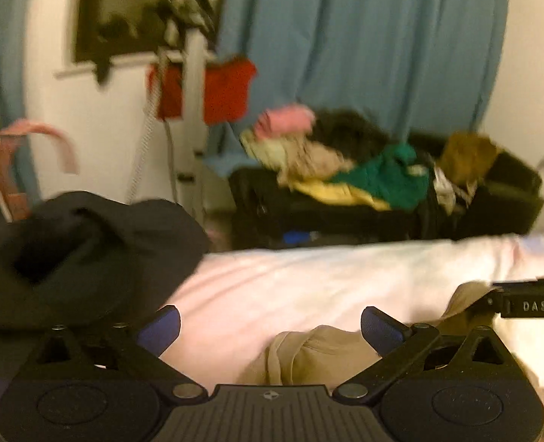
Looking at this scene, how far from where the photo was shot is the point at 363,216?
87.5 cm

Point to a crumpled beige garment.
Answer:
(307, 356)

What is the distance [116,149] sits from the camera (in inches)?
45.17

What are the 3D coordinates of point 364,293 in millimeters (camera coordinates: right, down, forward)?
(107, 82, 307)

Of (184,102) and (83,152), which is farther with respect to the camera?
(83,152)

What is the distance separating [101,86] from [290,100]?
2.780 feet

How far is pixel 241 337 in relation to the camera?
231mm

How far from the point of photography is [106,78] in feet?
3.21

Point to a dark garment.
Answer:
(80, 250)

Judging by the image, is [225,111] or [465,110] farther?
[465,110]

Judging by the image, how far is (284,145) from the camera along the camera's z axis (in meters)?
0.99

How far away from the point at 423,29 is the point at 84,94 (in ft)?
5.48

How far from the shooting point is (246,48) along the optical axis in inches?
37.73

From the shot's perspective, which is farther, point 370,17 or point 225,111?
point 370,17

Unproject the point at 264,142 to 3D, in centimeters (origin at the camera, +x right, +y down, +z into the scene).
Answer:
(-2.6, -28.6, 100.6)

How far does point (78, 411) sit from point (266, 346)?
20.3 centimetres

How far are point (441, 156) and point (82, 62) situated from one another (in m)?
1.90

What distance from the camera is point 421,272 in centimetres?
36.0

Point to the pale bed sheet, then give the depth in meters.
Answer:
(307,280), 0.309 meters

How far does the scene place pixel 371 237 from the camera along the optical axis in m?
0.93
